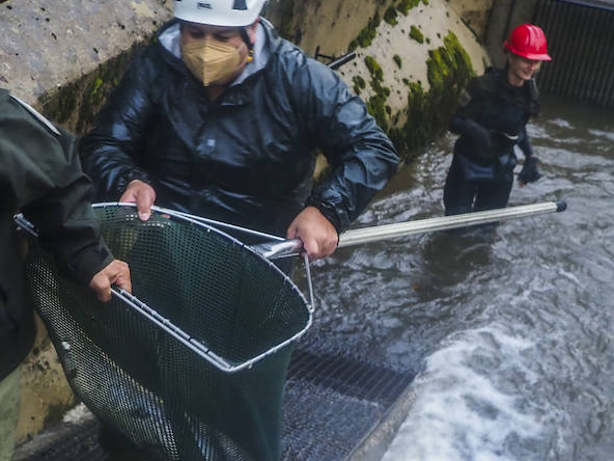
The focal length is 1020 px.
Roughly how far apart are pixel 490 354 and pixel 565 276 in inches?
47.8

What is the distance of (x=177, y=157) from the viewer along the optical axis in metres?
3.63

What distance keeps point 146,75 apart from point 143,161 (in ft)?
1.04

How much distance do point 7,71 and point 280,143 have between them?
1.01 metres

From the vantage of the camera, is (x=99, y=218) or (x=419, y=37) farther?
(x=419, y=37)

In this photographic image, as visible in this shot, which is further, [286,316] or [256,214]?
[256,214]

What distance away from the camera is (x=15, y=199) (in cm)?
244

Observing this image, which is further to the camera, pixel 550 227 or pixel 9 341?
pixel 550 227

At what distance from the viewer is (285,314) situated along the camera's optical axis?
9.65ft

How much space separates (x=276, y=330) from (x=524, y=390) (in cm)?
282

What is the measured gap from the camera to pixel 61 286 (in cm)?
296

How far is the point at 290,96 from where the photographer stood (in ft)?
11.8

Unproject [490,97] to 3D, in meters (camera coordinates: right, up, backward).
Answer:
(1.14, 0.83, -6.63)

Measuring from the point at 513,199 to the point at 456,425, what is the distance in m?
3.09

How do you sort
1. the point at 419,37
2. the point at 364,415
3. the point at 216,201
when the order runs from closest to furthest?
1. the point at 216,201
2. the point at 364,415
3. the point at 419,37

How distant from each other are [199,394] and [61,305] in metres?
0.54

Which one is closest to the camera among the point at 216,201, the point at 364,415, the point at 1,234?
the point at 1,234

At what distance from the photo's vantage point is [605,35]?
31.7 feet

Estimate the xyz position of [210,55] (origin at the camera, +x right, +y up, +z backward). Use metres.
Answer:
(-0.32, 0.58, -3.41)

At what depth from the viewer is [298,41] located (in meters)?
6.03

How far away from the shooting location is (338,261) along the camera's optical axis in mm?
6517

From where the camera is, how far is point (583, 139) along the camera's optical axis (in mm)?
9082

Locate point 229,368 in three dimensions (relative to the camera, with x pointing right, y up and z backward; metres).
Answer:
(-0.19, -0.35, -2.55)
